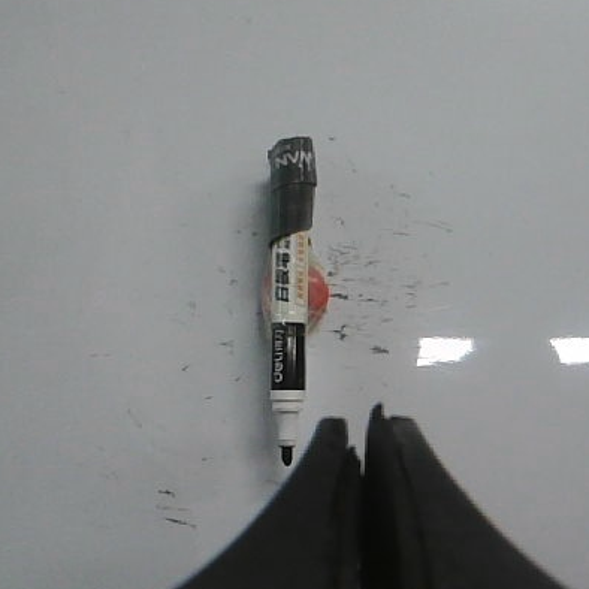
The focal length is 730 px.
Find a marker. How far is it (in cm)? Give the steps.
Pixel: (290, 156)
Endpoints: (291, 138), (294, 444)
Size in the image = sqrt((294 - 291)**2 + (444 - 138)**2) = 306 px
Real size ~ 13.0 cm
Distance = focal length * real size / size in the image = 730 * 13.0 / 306 = 31.0 cm
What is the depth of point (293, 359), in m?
0.304
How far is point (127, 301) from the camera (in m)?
0.332
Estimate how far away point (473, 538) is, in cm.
8.0
